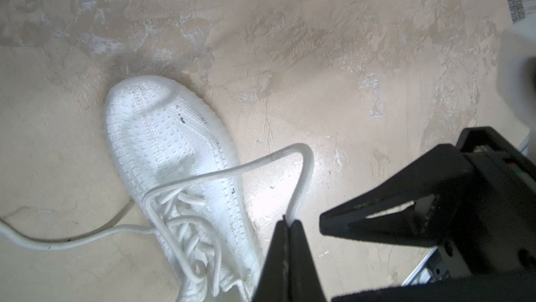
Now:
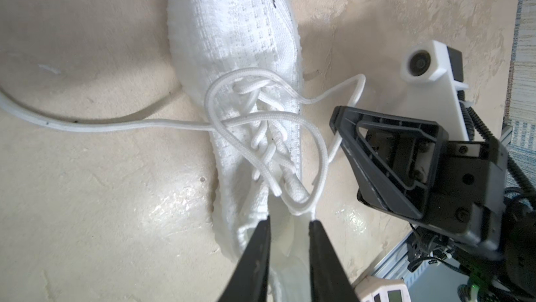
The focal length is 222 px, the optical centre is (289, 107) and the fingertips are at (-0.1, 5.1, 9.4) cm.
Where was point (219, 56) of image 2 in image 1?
[139, 181]
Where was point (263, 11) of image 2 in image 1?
[175, 129]
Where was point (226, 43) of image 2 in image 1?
[151, 163]
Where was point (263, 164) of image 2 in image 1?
[185, 257]
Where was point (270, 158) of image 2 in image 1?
[191, 250]
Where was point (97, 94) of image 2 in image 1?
[79, 217]
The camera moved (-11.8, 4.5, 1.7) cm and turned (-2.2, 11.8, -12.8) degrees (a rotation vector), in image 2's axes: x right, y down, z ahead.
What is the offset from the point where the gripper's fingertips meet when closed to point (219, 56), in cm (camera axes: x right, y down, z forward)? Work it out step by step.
Match in image 1: (139, 181)
Lens distortion: small
Corrected for the turn = (139, 181) rotated by (2.2, -11.8, 12.8) degrees = (47, 138)
Parallax in x = 47 - 219 = -172 px
Pixels from centre = 47 - 289 = -242 px
Depth = (focal length * move right - pixels from centre * move ahead) / parallax = (222 * (-11.8) - (-242) * 1.7) / (-172) = (-2619.6 - (-411.4)) / (-172) = -2208.2 / (-172) = 12.8 cm
Right of the camera ~ -4.1 cm
Down from the camera ~ -2.7 cm
From the fingertips = (right, down, depth) - fingertips = (-4.1, -2.7, 12.8) - (-0.1, 5.1, 9.4) = (-4.0, -7.8, 3.4) cm
If I closed now, would that point be between the fingertips? no
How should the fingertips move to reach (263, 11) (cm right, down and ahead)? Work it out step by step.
Match in image 1: (175, 129)
Lens distortion: small
Corrected for the turn = (175, 129) rotated by (2.2, -11.8, 12.8) degrees = (108, 88)
Parallax in x = 108 - 263 = -155 px
Pixels from centre = 108 - 289 = -181 px
Depth = (focal length * move right - pixels from centre * move ahead) / parallax = (222 * (-11.8) - (-181) * 1.7) / (-155) = (-2619.6 - (-307.7)) / (-155) = -2311.9 / (-155) = 14.9 cm
Right of the camera ~ -1.8 cm
Down from the camera ~ -6.0 cm
From the fingertips = (right, down, depth) - fingertips = (-1.8, -6.0, 14.9) - (-0.1, 5.1, 9.4) = (-1.7, -11.1, 5.5) cm
If I closed now, would that point be between the fingertips? no
